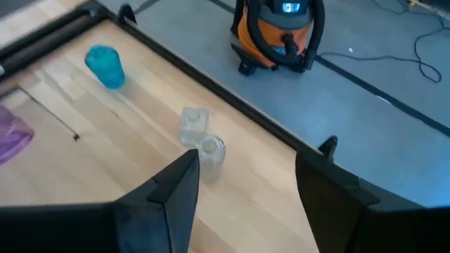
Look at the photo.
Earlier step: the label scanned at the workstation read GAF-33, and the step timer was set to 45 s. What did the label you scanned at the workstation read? The scanned label read GAF-33.
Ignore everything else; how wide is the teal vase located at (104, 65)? Approx. 68 millimeters.
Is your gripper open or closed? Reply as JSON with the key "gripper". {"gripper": "open"}
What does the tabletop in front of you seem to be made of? Light-coloured wood
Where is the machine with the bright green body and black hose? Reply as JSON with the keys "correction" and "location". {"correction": "the machine with the black hose has an orange and black body, not bright green", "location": "on the floor beyond the table"}
